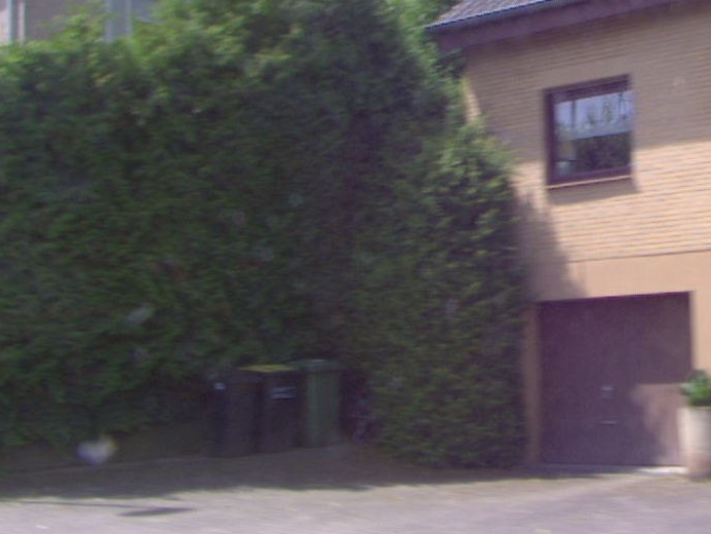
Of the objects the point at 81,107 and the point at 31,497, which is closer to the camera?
the point at 31,497

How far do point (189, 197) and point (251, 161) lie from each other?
845mm

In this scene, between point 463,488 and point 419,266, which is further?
point 419,266

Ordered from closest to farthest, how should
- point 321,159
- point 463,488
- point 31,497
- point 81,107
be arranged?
point 31,497
point 463,488
point 81,107
point 321,159

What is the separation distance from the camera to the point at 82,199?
39.1 feet

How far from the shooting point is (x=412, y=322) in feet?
41.7

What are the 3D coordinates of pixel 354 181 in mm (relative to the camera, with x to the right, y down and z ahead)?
(35, -1110, 14070)

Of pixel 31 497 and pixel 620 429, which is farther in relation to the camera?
pixel 620 429

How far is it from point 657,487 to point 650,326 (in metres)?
2.72

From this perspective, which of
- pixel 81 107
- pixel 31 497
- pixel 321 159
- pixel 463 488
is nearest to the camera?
pixel 31 497

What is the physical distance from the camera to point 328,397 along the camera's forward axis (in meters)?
13.3

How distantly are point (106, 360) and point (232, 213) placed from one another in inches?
84.0

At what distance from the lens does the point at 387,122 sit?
1416cm

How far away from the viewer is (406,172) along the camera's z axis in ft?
44.2

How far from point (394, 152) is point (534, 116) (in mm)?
1941

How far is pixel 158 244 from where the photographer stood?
12.4 m

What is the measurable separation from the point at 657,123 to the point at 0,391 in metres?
7.83

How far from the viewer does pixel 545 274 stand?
43.4 feet

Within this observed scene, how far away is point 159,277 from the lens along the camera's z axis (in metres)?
12.4

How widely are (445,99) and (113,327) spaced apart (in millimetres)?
5627

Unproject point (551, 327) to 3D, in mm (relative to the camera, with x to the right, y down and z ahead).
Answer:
(2645, 774, 13501)

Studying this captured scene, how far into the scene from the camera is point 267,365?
13.1 metres

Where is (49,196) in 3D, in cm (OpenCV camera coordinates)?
(-303, -68, 1153)
